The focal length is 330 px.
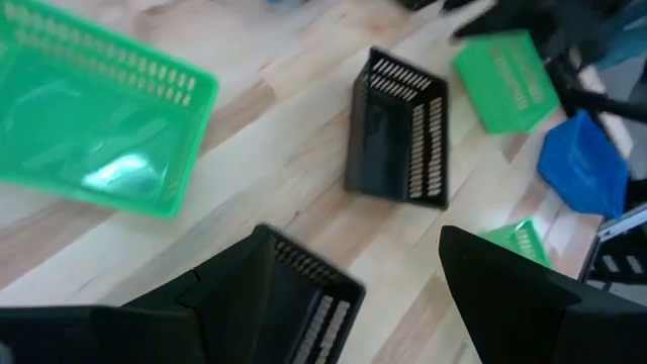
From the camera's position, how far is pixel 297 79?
0.350 meters

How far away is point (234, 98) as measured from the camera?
31.2cm

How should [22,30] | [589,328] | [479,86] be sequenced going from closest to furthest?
[589,328] → [22,30] → [479,86]

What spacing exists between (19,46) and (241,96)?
16.2cm

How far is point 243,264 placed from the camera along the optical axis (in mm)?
78

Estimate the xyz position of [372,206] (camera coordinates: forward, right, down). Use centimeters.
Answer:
(36.8, 5.1, 2.4)

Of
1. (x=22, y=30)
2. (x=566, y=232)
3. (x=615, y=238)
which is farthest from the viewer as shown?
(x=615, y=238)

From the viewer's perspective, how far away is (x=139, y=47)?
0.227 meters

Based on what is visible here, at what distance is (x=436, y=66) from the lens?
461 millimetres

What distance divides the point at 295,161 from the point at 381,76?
0.469 feet

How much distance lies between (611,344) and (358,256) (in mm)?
304

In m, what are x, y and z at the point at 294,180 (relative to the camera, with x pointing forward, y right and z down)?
(0.328, -0.032, -0.005)

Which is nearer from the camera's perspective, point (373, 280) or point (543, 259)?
point (373, 280)

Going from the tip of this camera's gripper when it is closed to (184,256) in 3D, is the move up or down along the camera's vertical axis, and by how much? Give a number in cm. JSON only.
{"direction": "down", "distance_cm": 4.0}

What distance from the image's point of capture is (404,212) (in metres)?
0.389

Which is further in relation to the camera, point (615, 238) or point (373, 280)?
point (615, 238)

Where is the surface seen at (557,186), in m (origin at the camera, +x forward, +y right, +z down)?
(0.540, 0.384, 0.002)

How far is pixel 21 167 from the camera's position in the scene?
23.0cm

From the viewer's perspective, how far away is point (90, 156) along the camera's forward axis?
25.0 cm

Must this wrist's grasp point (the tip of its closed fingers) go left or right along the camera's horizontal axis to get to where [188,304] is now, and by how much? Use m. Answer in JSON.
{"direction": "left", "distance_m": 0.035}

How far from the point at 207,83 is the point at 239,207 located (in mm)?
110

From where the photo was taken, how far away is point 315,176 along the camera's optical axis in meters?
0.340

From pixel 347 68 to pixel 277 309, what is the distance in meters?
0.275

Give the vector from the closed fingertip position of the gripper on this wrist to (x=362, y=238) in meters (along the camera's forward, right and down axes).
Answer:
(0.246, 0.028, 0.038)

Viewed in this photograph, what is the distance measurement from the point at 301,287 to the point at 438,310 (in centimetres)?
18.2

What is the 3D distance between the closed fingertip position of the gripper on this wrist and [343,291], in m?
0.198

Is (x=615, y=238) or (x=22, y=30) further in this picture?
(x=615, y=238)
